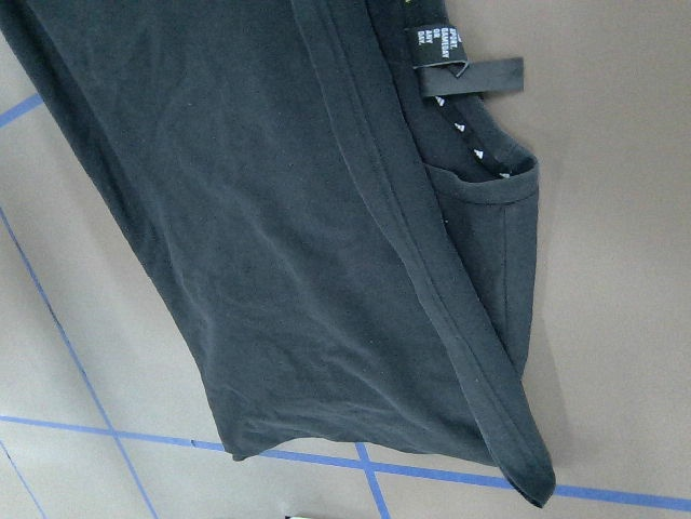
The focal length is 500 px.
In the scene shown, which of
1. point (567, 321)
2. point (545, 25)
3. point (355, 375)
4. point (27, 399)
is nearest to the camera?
point (545, 25)

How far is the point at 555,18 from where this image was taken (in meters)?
0.25

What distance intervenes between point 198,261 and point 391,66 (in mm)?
238

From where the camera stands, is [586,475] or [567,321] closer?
[567,321]

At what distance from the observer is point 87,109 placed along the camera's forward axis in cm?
42.3

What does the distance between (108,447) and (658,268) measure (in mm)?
692

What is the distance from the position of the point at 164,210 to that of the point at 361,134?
215mm

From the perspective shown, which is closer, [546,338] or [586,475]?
[546,338]

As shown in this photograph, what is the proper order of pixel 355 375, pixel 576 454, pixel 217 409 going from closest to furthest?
pixel 576 454, pixel 355 375, pixel 217 409

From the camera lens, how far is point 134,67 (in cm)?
38.1

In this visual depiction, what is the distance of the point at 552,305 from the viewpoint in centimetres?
30.8

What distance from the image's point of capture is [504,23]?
0.26m

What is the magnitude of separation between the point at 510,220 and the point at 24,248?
1.813ft

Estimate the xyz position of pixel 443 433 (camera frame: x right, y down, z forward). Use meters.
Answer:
(0.073, 0.133, 0.379)

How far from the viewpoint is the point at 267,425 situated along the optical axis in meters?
0.48

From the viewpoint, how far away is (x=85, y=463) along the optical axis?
2.422 feet

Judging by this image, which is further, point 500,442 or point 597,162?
point 500,442

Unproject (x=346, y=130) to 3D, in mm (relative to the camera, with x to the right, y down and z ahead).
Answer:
(0, -74, 290)

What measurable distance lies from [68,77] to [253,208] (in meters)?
0.20

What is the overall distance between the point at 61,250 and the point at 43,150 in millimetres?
112

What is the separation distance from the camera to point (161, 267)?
0.46 metres

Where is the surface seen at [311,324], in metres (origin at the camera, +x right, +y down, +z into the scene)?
(-0.028, 0.053, 0.398)

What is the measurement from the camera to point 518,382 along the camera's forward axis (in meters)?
0.33
